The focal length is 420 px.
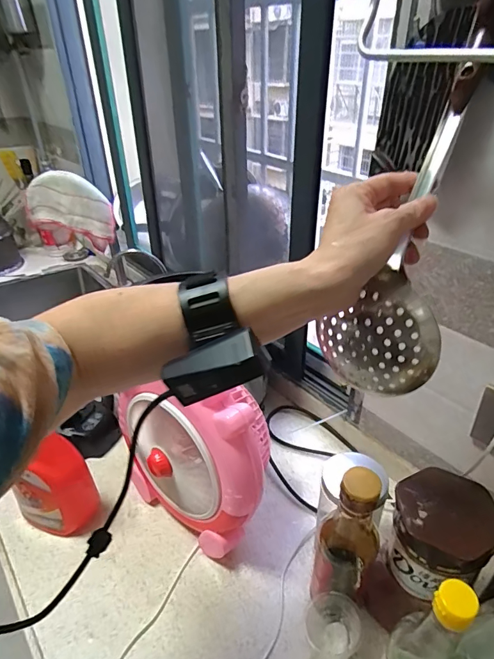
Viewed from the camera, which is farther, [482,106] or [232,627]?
[232,627]

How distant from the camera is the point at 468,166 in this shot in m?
0.451

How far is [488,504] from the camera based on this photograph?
479 millimetres

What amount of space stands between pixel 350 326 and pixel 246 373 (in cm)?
12.3

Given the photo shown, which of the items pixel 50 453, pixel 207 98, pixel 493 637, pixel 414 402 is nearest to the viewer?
pixel 493 637

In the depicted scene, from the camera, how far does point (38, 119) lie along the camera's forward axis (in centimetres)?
154.3

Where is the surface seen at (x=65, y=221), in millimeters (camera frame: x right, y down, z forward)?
(-430, -252, 1076)

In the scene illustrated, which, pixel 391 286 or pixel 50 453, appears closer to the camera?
pixel 391 286

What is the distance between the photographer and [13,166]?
5.327 feet

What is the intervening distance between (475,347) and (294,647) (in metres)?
0.427

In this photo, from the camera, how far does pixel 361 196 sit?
0.307m

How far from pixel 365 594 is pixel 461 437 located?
24.6 centimetres

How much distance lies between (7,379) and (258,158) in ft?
3.575

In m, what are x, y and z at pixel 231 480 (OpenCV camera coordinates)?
(-0.015, 0.180, 0.483)

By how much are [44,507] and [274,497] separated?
0.334 metres

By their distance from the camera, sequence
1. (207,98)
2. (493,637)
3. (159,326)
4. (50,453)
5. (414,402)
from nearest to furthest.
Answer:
(159,326) → (493,637) → (50,453) → (414,402) → (207,98)

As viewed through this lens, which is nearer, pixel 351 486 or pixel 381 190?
pixel 381 190

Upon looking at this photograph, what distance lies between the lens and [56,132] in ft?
5.149

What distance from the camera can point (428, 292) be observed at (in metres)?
0.536

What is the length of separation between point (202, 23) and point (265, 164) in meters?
0.496

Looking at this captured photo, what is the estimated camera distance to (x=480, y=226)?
46.1cm

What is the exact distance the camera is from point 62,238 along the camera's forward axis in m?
1.136

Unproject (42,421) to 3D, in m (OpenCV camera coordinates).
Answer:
(-0.121, 0.057, 0.259)
